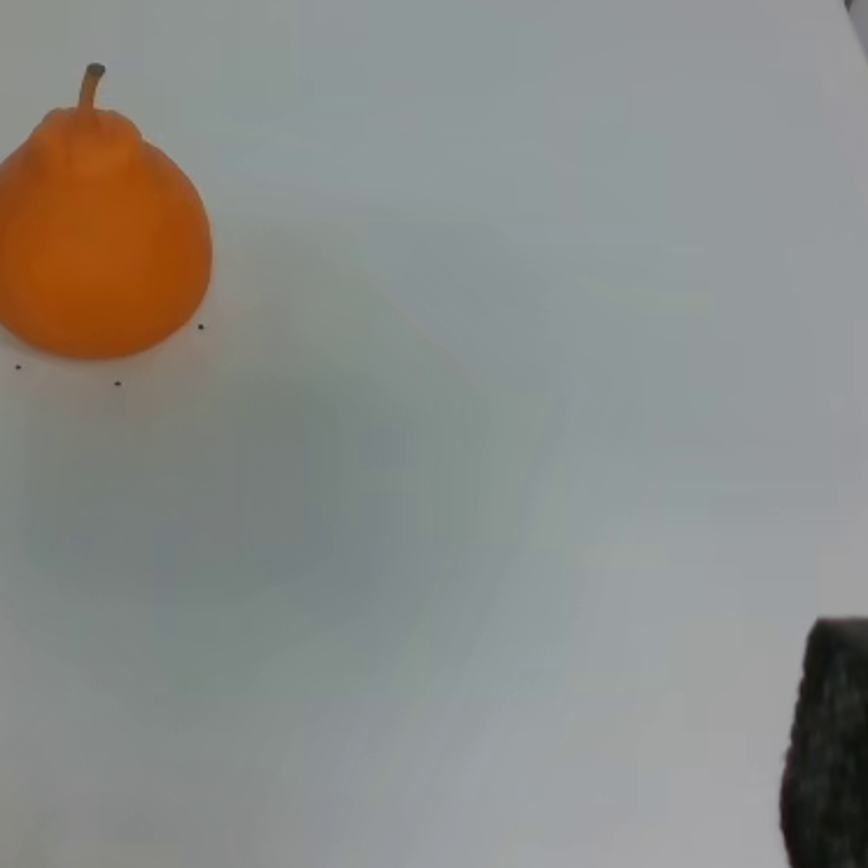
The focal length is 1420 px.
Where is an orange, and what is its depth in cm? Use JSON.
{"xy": [92, 232], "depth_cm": 45.9}
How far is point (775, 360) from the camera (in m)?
0.504
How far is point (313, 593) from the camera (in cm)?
43.9
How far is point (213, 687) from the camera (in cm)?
41.8
